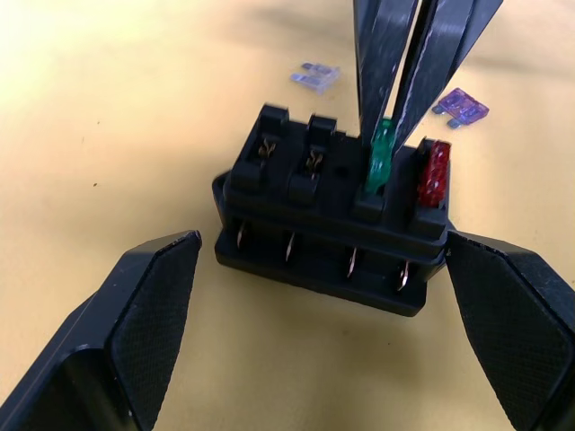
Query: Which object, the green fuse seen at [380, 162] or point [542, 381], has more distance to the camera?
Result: In this photo, of the green fuse seen at [380, 162] and point [542, 381], the more distant one is the green fuse seen at [380, 162].
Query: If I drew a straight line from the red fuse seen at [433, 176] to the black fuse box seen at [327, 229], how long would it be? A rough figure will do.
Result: The segment joining the red fuse seen at [433, 176] and the black fuse box seen at [327, 229] has a length of 3 centimeters.
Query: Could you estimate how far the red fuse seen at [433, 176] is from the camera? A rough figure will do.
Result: The red fuse seen at [433, 176] is at a depth of 9 centimeters.
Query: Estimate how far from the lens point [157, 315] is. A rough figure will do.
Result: The z-distance from the camera to point [157, 315] is 7 centimeters.
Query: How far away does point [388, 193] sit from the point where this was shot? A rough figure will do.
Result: From the look of it, point [388, 193] is 10 centimeters from the camera.
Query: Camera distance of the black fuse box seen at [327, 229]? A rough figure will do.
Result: Along the camera's viewing axis, the black fuse box seen at [327, 229] is 10 centimeters out.
